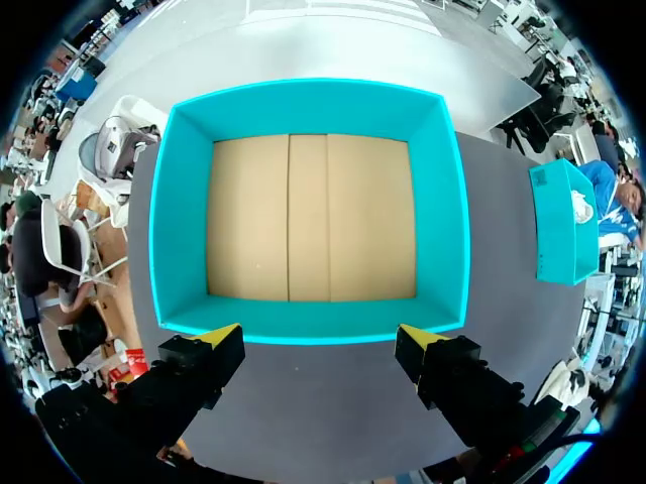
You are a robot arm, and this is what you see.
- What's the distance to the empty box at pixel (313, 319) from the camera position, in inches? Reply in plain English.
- About 10.0 inches.
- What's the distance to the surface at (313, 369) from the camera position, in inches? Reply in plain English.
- About 13.3 inches.
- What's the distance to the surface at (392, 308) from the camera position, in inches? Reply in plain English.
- About 11.3 inches.
